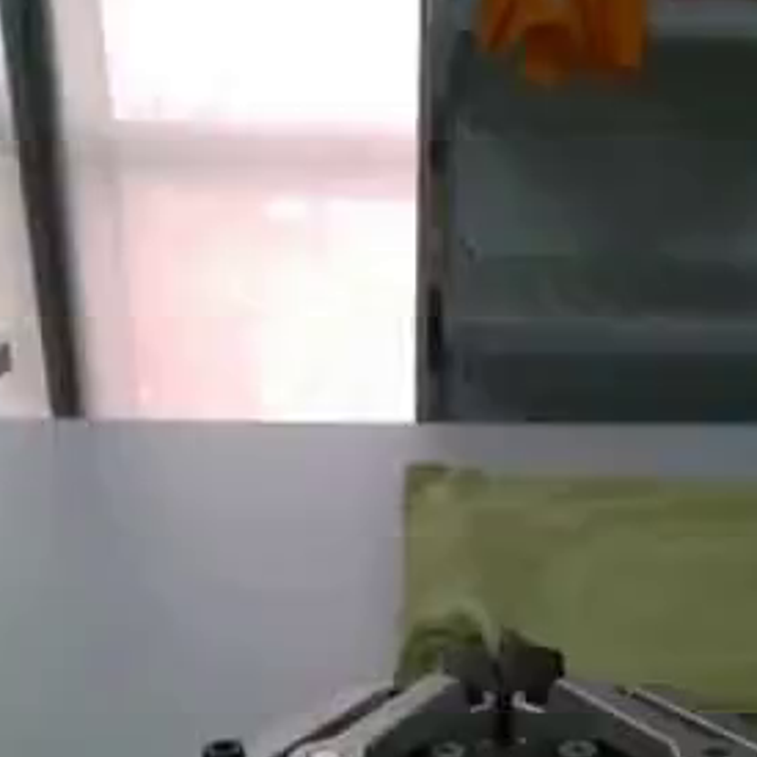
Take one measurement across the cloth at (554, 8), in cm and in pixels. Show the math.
Actual span ≈ 18.0 cm
Edge pixels: (480, 8), (645, 8)
Span in pixels = 645 - 480 = 165 px
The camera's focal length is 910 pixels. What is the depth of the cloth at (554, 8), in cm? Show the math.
Depth = focal length × actual span / span in pixels = 910 × 18.0 / 165 = 99.3 cm
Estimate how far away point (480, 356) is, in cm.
146.5
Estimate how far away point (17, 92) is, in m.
1.565
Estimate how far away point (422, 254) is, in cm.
140.2
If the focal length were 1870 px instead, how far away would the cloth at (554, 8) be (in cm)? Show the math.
Depth = focal length × actual span / span in pixels = 1870 × 18.0 / 165 = 204.0 cm
